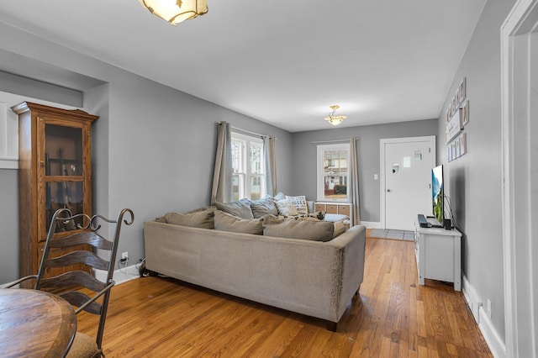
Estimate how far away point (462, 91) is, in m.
2.713
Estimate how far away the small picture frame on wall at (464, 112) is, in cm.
262.3
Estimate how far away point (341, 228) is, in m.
2.496
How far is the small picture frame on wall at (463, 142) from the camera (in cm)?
270.3
